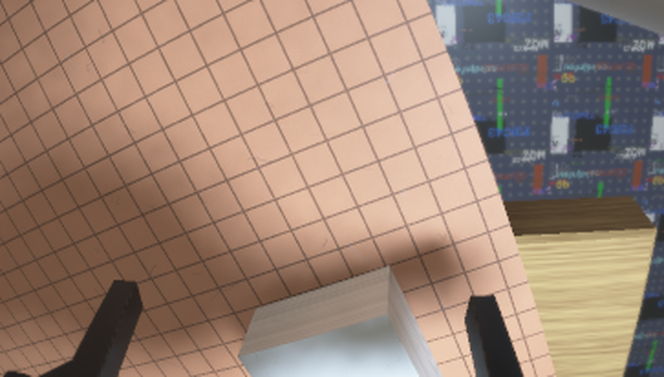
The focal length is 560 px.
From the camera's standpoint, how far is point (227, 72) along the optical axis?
0.157m

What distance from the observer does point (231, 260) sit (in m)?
0.183

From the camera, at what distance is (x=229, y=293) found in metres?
0.189

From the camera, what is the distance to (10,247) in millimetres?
196

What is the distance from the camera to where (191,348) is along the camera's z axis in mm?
203
